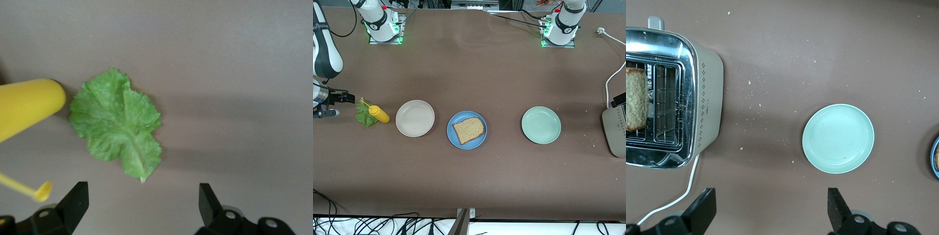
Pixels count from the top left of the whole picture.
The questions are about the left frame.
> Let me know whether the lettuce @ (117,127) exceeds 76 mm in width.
Yes
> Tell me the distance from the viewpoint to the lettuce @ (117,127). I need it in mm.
256 mm
